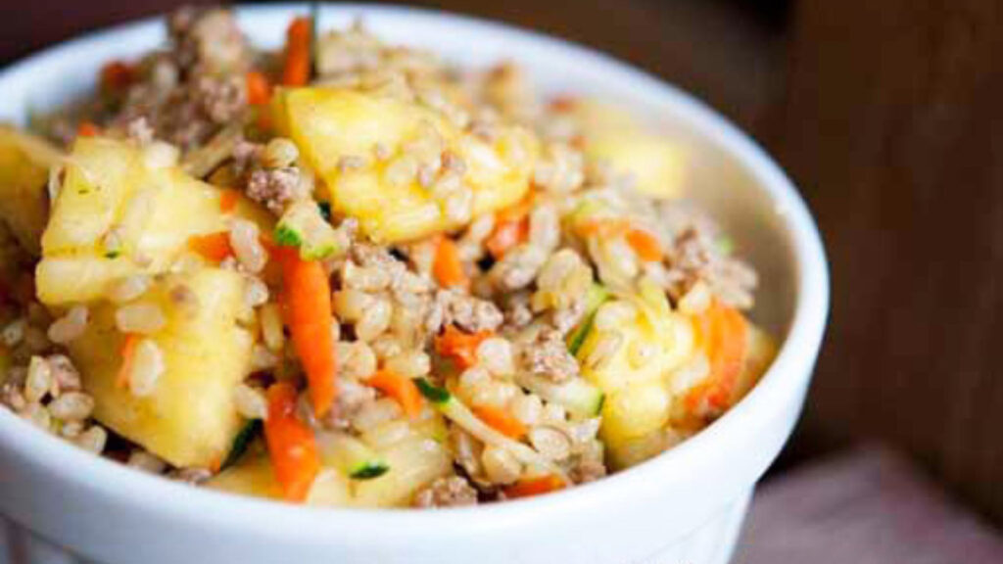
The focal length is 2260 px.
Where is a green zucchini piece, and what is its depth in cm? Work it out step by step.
Position in the image: (485, 429)
Opposite edges: (414, 380), (569, 483)
Span in pixels = sqrt((569 - 414)^2 + (483 - 380)^2) = 186 px
True span ≈ 2.1 cm
Distance = focal length * true span / span in pixels = 2260 * 2.1 / 186 = 25.5 cm
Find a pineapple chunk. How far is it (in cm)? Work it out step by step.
Position in the image: (403, 143)
Opposite edges: (276, 120), (525, 191)
Span in pixels = sqrt((525 - 276)^2 + (191 - 120)^2) = 259 px
True span ≈ 3.0 cm
Distance = focal length * true span / span in pixels = 2260 * 3.0 / 259 = 26.2 cm
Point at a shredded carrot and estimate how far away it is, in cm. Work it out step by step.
Position in the image: (310, 324)
Opposite edges: (295, 250), (325, 412)
Span in pixels = sqrt((325 - 295)^2 + (412 - 250)^2) = 165 px
True span ≈ 1.8 cm
Distance = focal length * true span / span in pixels = 2260 * 1.8 / 165 = 24.7 cm
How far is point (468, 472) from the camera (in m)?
0.253
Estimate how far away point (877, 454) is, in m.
0.354
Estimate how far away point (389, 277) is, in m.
0.256
